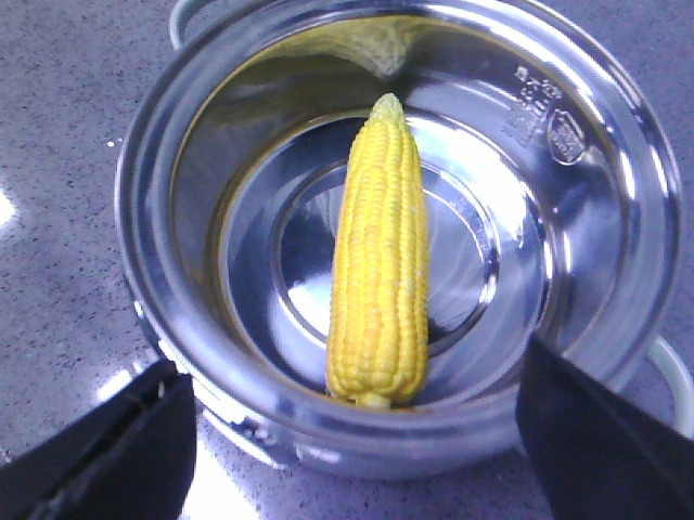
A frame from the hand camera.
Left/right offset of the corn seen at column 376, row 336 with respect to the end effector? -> Looks like 0.011 metres right.
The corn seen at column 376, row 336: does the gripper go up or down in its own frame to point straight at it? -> Go down.
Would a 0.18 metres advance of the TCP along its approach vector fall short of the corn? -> no
